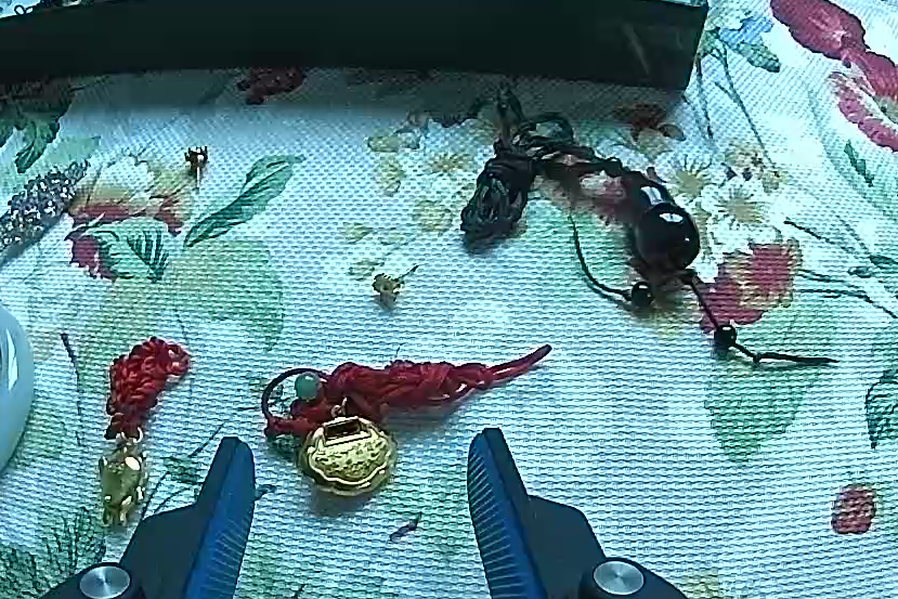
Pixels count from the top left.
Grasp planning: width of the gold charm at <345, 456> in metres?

0.019 m.

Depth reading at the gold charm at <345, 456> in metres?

0.140 m.

